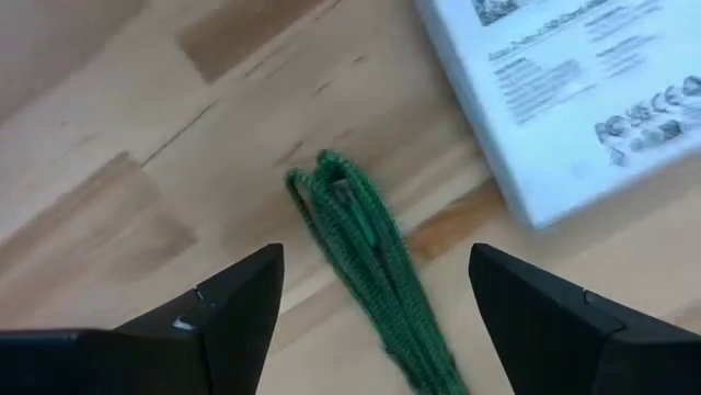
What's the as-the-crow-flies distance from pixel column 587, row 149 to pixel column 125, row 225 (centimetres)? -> Around 17.5 centimetres.
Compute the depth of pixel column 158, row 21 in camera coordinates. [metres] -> Around 0.126 metres.
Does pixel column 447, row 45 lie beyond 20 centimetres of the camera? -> Nope.
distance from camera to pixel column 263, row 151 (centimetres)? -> Around 13.6 centimetres.
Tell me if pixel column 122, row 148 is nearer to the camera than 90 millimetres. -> Nope.
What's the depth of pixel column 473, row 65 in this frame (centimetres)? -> Around 11.6 centimetres.
